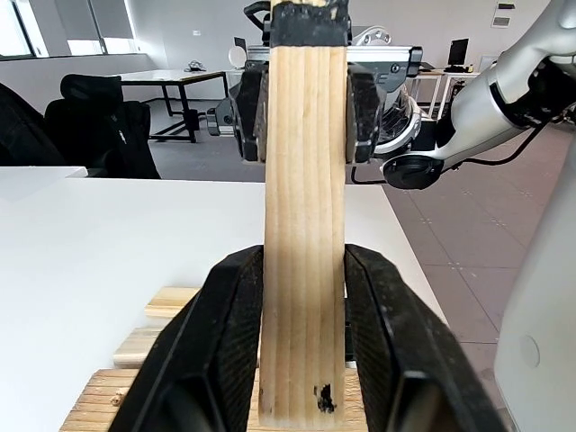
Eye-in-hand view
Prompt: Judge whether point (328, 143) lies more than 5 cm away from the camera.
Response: Yep.

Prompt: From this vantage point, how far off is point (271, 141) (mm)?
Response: Approx. 96 mm.

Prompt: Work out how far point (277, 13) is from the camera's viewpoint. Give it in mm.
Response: Approx. 97 mm.

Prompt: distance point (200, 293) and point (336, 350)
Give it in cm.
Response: Approx. 4.9 cm.

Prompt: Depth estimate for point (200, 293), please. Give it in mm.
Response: Approx. 66 mm.

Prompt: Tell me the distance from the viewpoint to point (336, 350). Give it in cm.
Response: Approx. 9.0 cm.

